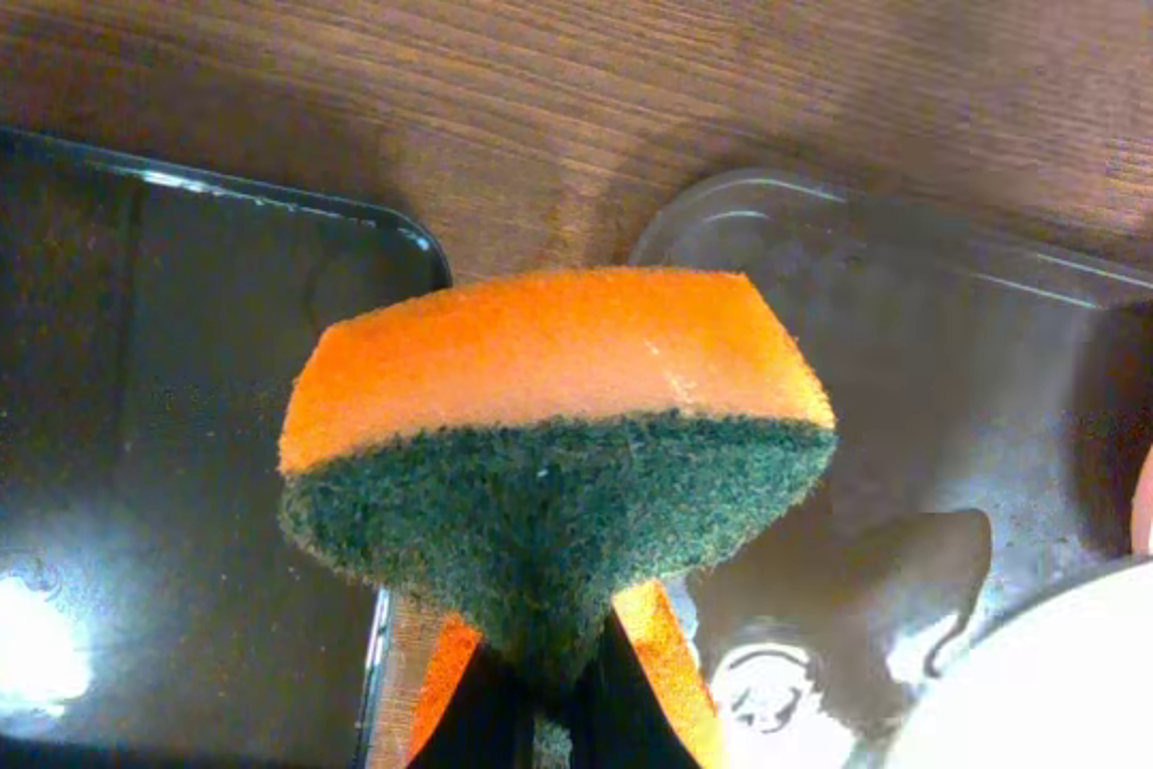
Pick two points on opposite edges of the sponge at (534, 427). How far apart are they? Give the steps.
Actual size ≈ 3.9 cm
Endpoints: (426, 297), (658, 576)
Size in pixels = √((658 - 426)² + (576 - 297)²) = 363 px
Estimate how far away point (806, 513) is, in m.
0.29
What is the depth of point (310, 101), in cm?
24.0
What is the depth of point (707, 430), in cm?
6.4
